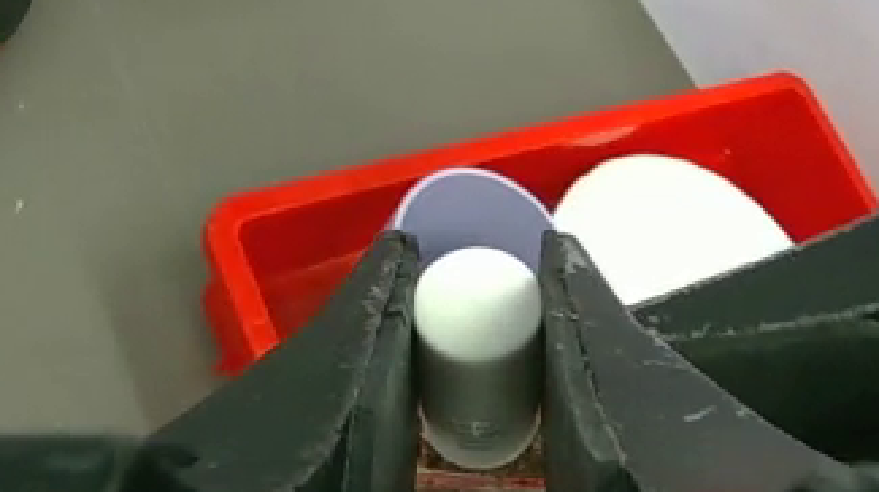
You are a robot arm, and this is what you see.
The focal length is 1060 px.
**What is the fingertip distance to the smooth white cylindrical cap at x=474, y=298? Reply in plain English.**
Right now, the smooth white cylindrical cap at x=474, y=298 is 28mm from the gripper tips.

